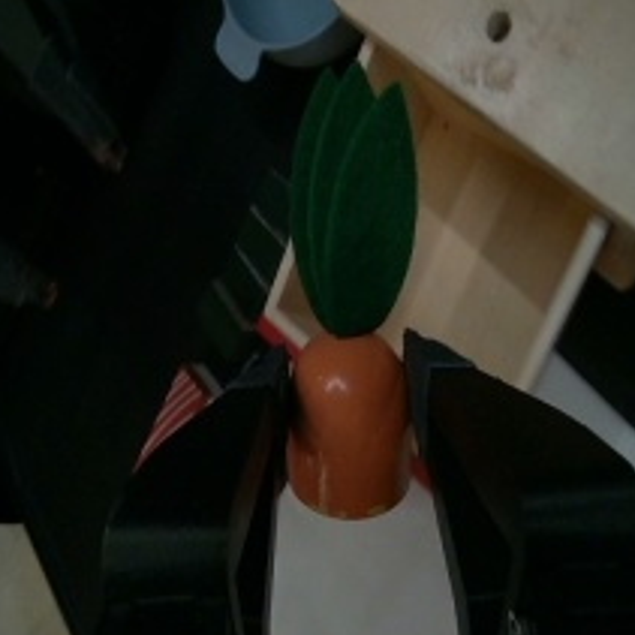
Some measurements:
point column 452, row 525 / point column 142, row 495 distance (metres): 0.070
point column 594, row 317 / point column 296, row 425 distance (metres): 0.187
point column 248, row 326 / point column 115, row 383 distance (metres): 0.150
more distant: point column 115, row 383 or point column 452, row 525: point column 115, row 383
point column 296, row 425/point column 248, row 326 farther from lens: point column 248, row 326
